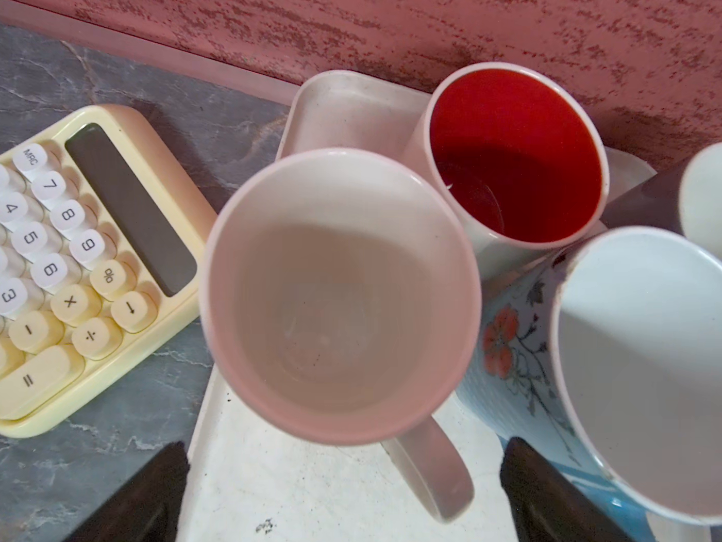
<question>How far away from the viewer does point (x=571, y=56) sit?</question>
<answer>It's roughly 204 mm from the lens.</answer>
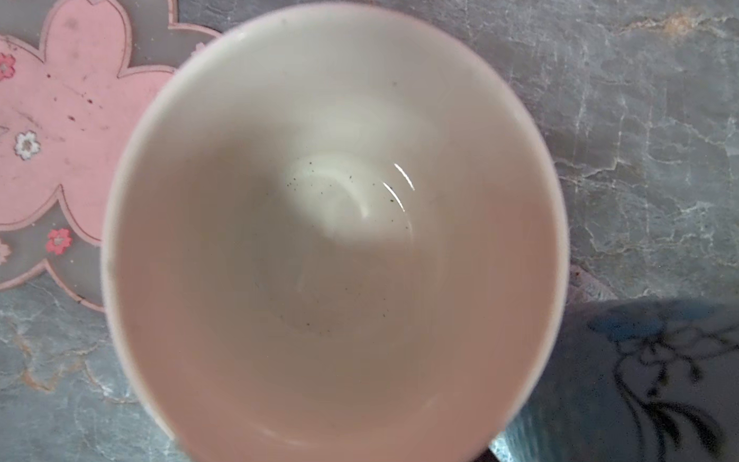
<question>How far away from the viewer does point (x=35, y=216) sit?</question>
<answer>It's roughly 140 mm from the lens.</answer>
